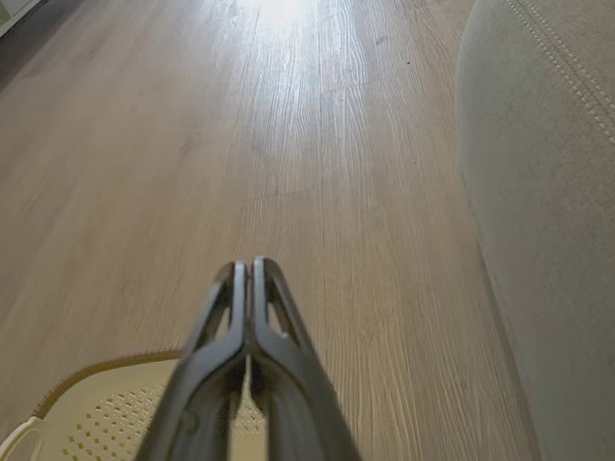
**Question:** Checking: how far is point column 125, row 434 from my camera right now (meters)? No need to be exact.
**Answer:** Looks like 0.49 m.

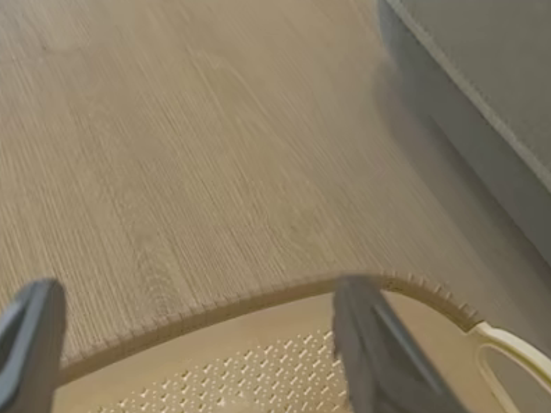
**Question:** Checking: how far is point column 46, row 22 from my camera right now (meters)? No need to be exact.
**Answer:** Looks like 0.68 m.

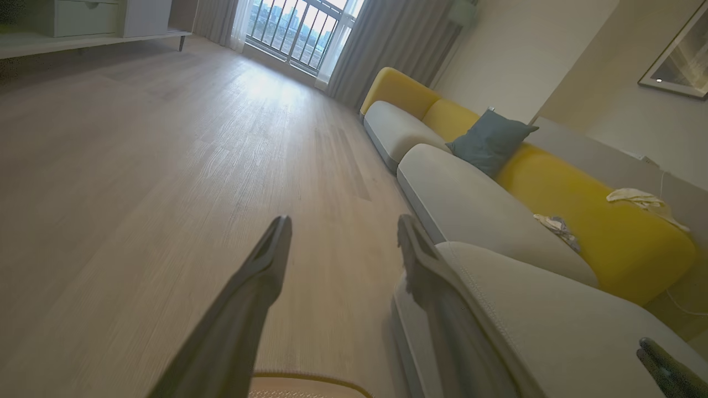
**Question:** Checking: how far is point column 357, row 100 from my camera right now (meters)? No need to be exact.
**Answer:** Looks like 3.51 m.

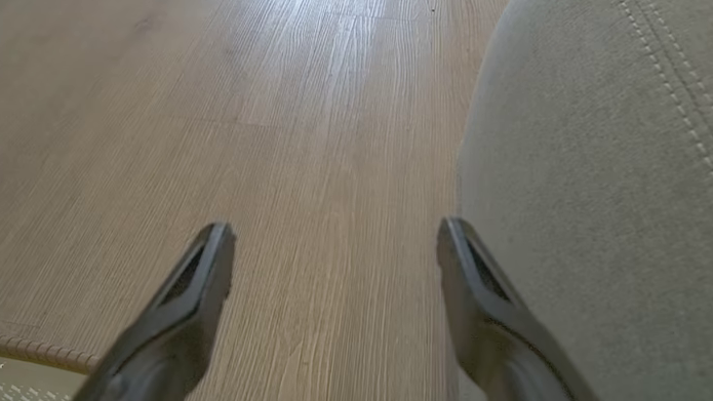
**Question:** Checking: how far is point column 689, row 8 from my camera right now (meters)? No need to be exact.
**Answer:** Looks like 0.21 m.

